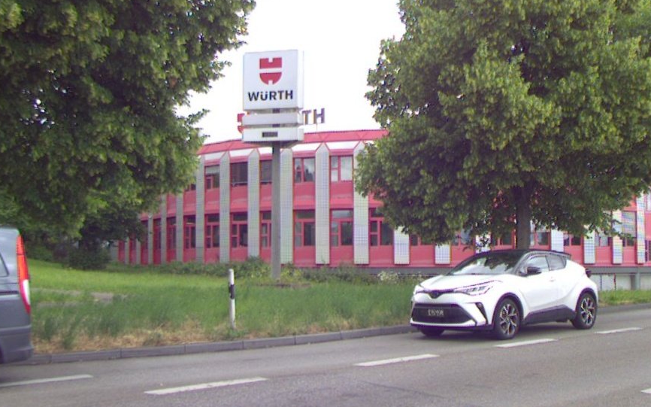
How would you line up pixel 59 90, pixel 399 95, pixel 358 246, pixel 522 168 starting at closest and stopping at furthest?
1. pixel 59 90
2. pixel 522 168
3. pixel 399 95
4. pixel 358 246

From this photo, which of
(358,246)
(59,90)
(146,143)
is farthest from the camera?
(358,246)

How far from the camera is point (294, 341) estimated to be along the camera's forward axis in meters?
12.5

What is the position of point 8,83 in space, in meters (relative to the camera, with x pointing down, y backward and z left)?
(-1.61, -10.40, 4.43)

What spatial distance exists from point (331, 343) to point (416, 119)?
8371mm

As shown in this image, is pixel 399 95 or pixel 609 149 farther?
pixel 399 95

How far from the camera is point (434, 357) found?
981 centimetres

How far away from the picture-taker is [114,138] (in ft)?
38.9

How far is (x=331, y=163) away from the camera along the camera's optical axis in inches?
1595

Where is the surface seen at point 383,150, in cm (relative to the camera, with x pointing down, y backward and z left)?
(-133, -1941, -150)

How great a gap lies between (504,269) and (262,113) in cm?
1580

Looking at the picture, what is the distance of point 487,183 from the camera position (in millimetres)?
20013

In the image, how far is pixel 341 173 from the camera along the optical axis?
40.3m

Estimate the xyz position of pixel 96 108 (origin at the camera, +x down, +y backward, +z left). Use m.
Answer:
(-1.41, -11.54, 3.55)

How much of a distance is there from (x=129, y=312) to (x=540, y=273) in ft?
23.5

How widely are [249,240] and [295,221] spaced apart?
3049mm

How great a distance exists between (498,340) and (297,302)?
4.30m

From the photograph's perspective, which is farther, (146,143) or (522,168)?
(522,168)

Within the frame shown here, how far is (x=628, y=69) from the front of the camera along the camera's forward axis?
17.3 meters

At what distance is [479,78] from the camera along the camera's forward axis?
16.6 metres

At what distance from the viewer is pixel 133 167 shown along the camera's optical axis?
12872 mm

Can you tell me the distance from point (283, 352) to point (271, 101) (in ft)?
56.7

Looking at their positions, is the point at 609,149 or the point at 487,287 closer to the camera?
the point at 487,287
